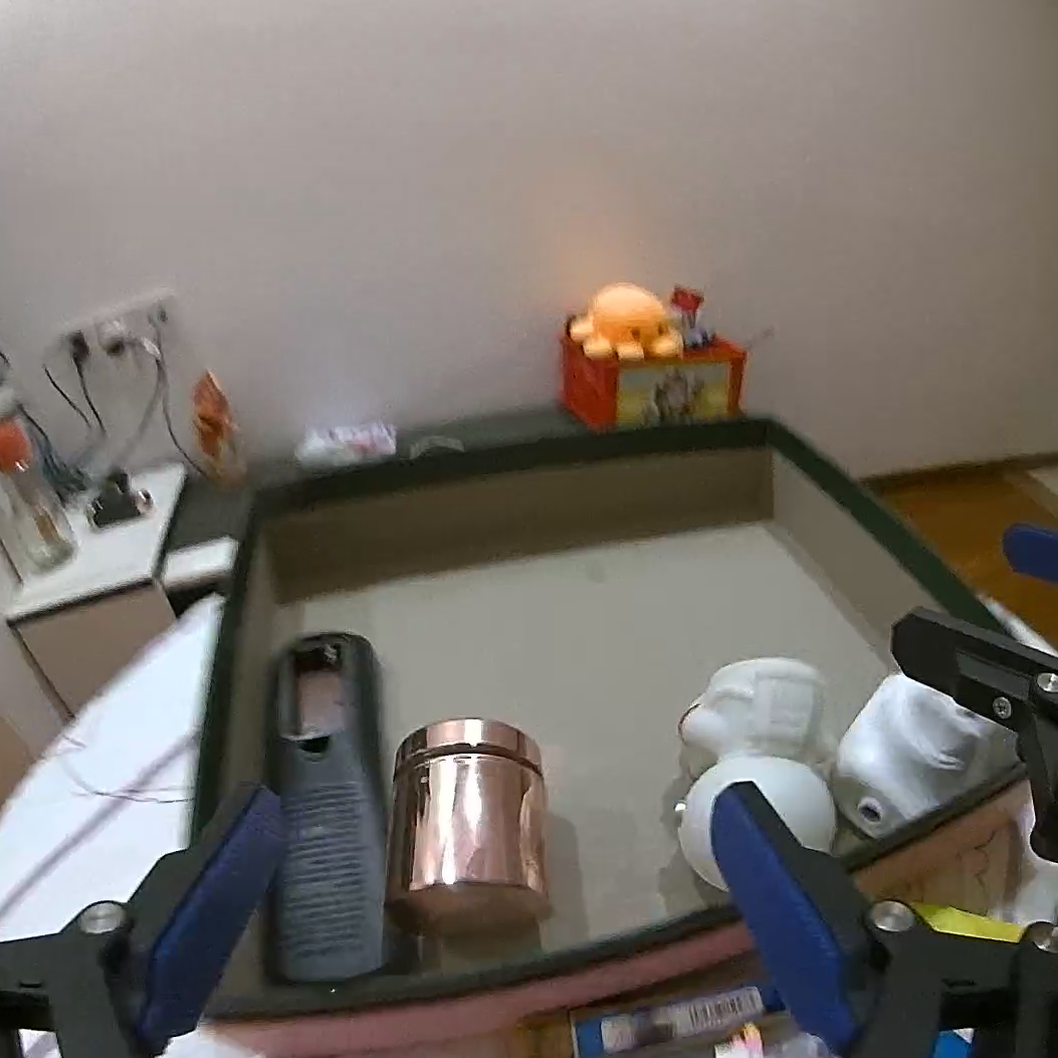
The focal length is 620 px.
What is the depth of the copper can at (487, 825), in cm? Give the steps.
Physical size ≈ 4.1 cm
Edge pixels: (390, 829), (543, 823)
Size in the image = √((543 − 390)² + (829 − 823)²) = 153 px
Depth = focal length × physical size / size in the image = 620 × 4.1 / 153 = 16.6 cm
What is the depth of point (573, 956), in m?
0.115
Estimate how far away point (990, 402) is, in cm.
159.4
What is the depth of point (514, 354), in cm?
117.7
